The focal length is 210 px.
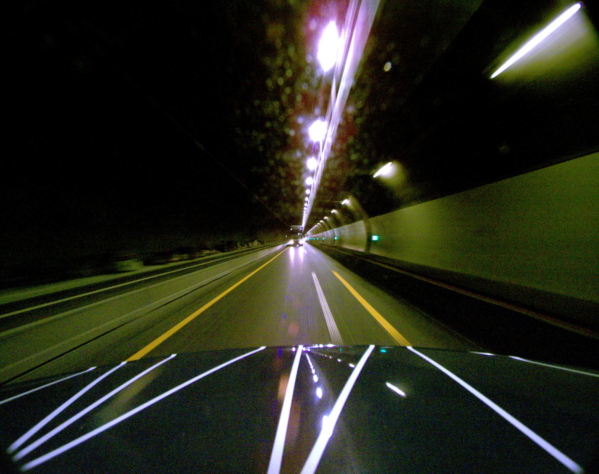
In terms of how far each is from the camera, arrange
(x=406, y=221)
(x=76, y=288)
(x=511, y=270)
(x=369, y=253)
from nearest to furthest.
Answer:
(x=511, y=270) < (x=76, y=288) < (x=406, y=221) < (x=369, y=253)

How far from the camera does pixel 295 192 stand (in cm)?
2922

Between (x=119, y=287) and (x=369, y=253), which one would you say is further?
(x=369, y=253)

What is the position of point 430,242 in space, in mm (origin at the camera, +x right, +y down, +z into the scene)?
(6165, 253, 9909)

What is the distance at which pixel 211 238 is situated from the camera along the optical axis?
1000 inches

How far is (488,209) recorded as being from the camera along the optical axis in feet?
21.9

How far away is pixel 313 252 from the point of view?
23.2 meters

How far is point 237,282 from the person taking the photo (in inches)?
332

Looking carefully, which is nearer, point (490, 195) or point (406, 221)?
point (490, 195)

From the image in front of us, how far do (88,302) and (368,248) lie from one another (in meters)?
17.8

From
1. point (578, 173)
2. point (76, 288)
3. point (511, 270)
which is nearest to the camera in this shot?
point (578, 173)

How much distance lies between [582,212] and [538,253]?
1.29 meters

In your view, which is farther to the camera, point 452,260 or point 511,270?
point 452,260

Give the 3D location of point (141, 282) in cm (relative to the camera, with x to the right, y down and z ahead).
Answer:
(-665, 193, 893)

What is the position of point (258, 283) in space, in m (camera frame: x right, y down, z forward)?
(-1.54, 1.77, 8.03)

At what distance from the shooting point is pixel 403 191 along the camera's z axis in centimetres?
1080

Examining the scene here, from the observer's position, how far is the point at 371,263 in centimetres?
1276

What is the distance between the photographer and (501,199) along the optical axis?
6161 millimetres

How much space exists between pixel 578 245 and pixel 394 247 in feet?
30.0

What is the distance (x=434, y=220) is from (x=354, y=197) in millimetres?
8807

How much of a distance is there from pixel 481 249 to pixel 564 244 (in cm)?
225

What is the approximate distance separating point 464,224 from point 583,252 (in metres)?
3.33

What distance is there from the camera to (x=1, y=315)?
5326 millimetres
